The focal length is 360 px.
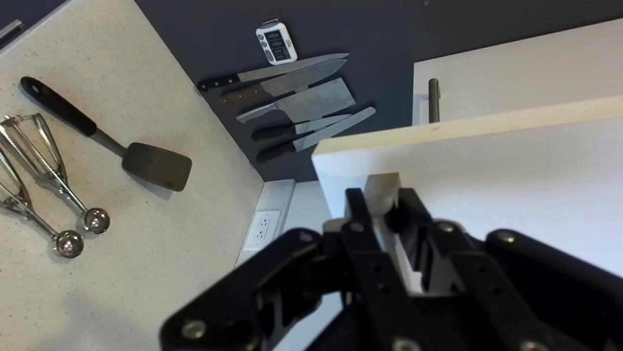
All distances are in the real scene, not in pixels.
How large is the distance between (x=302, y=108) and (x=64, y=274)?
21.05 inches

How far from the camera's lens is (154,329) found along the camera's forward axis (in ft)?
2.157

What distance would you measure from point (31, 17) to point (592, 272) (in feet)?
2.551

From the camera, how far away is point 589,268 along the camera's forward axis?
0.344 feet

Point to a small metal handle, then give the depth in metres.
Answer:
[383, 190], 0.177 metres

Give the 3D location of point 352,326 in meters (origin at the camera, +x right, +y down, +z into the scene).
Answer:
(0.009, 0.036, 0.086)

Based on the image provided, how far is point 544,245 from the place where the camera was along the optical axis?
117 mm

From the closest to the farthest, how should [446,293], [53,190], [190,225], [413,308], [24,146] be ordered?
[413,308] → [446,293] → [24,146] → [53,190] → [190,225]

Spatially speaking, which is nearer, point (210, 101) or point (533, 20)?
point (533, 20)

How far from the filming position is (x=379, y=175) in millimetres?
188

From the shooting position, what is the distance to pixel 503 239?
4.71 inches

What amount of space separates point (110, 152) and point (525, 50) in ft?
2.373

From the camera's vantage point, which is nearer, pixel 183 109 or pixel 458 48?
pixel 458 48

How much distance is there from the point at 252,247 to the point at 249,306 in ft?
2.780

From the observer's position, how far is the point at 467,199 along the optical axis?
189mm

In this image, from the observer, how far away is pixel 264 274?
0.102 m

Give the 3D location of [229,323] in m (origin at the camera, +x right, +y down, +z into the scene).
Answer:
(-0.020, 0.035, 0.085)

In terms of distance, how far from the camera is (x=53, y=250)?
0.509m
